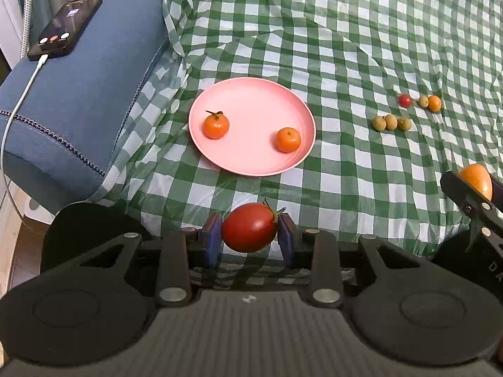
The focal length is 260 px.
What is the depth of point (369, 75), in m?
0.536
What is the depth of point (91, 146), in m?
0.268
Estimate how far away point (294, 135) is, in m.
0.384
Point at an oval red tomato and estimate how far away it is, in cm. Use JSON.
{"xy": [249, 228], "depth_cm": 12.9}
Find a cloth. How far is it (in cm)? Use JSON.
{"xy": [354, 15], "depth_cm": 58.0}
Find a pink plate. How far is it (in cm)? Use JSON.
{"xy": [258, 107], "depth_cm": 43.8}
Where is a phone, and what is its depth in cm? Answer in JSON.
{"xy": [58, 39], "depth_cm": 25.4}
